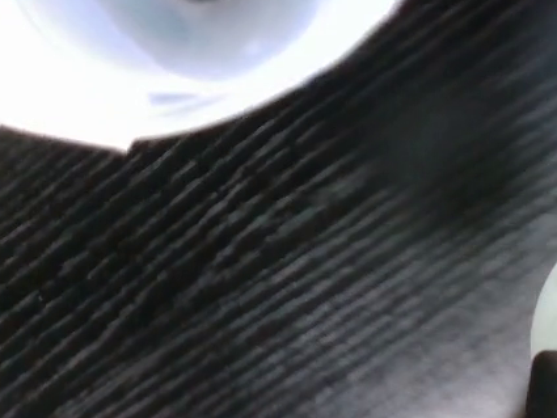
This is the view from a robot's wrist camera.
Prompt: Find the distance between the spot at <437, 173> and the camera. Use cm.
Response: about 19.7 cm

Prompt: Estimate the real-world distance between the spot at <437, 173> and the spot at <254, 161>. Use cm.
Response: about 4.5 cm

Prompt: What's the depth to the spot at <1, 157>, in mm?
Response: about 199 mm

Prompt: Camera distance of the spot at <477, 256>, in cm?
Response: about 19.9 cm

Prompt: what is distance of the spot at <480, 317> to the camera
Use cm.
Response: about 20.2 cm

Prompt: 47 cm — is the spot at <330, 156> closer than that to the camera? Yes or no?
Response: yes

